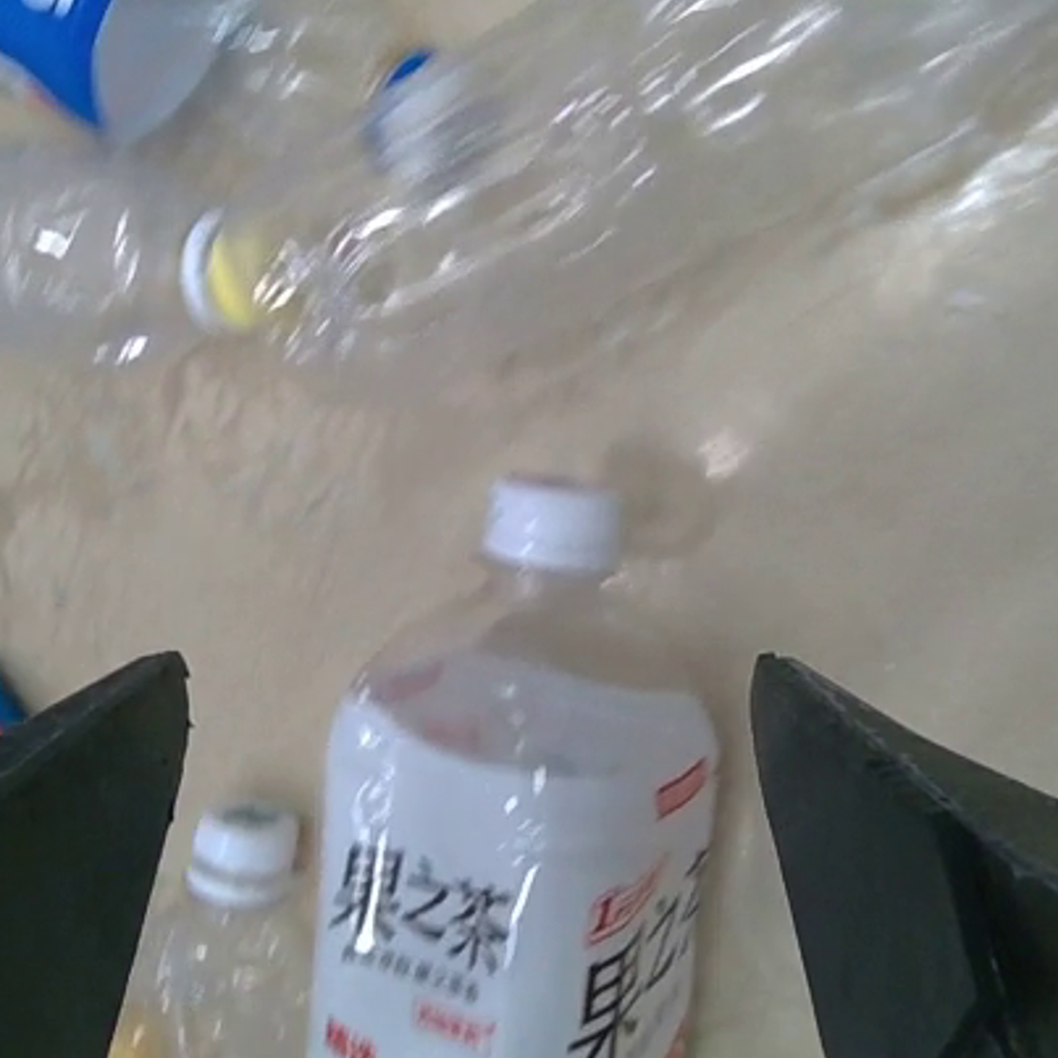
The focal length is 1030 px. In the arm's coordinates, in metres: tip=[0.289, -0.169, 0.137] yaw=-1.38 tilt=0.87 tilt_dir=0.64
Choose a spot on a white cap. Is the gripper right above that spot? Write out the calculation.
White cap: pixel (555, 526)
Going straight down, the gripper lands at: (706, 567)
Error right in the image ≈ -0.018 m
Error up in the image ≈ 0.014 m
Image right, in the arm's axes = (cos(yaw), sin(yaw)) = (cos(-1.38), sin(-1.38)) = (0.190, -0.982)
Image up, in the arm's axes = (-sin(yaw), cos(yaw)) = (0.982, 0.190)
Move = error right × image right + error up × image up = -0.018 × (0.190, -0.982) + 0.014 × (0.982, 0.190) = (0.010, 0.020) m
Goal = tip + move = (0.289, -0.169) + (0.010, 0.020) = (0.299, -0.149) m
Distance to move = √(0.010² + 0.020²) = 0.022 m
Lined up (within 0.02 m)? 0.022 ≥ 0.02, so no
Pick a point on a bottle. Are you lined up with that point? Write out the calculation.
Bottle: pixel (521, 757)
Going straight down, the gripper lands at: (706, 567)
Error right in the image ≈ -0.017 m
Error up in the image ≈ -0.032 m
Image right, in the arm's axes = (cos(yaw), sin(yaw)) = (cos(-1.38), sin(-1.38)) = (0.190, -0.982)
Image up, in the arm's axes = (-sin(yaw), cos(yaw)) = (0.982, 0.190)
Move = error right × image right + error up × image up = -0.017 × (0.190, -0.982) + (-0.032) × (0.982, 0.190) = (-0.035, 0.011) m
Goal = tip + move = (0.289, -0.169) + (-0.035, 0.011) = (0.254, -0.158) m
Distance to move = √((-0.035)² + 0.011²) = 0.037 m
Lined up (within 0.02 m)? 0.037 ≥ 0.02, so no
